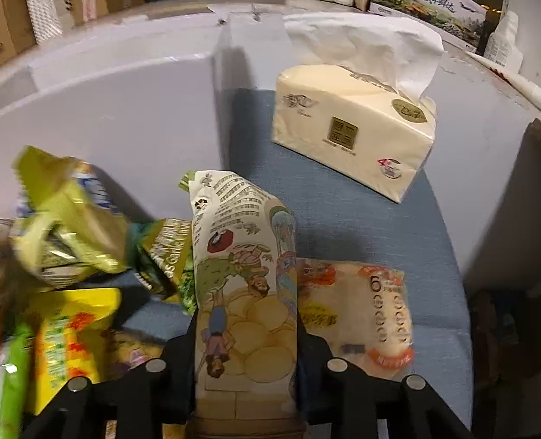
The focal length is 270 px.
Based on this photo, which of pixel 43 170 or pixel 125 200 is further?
pixel 125 200

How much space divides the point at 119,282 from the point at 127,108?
0.112 metres

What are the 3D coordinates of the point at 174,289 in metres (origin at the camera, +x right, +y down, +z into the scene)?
(-0.052, 0.038, 0.134)

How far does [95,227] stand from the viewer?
0.340 ft

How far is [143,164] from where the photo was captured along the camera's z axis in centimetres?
14.2

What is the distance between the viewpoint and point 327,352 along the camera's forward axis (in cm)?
8.5

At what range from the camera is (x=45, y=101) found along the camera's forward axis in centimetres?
9.3

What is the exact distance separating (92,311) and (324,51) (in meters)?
0.252

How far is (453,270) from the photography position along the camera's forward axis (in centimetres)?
18.1

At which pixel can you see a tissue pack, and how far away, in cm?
[352,130], 19.5 cm

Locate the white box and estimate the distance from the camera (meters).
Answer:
(98, 122), 0.113 meters

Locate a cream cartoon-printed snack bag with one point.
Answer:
(245, 294)

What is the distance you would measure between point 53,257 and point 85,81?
0.089m

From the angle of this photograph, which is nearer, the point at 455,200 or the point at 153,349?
the point at 153,349

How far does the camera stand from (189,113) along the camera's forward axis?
0.394 feet

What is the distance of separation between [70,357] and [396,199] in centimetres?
25.6

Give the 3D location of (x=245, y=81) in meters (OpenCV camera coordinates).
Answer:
(-0.030, -0.191, 0.329)

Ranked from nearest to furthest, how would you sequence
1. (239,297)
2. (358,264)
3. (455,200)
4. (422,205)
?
(239,297)
(358,264)
(422,205)
(455,200)

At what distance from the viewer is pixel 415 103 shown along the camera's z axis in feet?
0.584

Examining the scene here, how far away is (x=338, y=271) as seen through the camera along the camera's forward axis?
149 millimetres
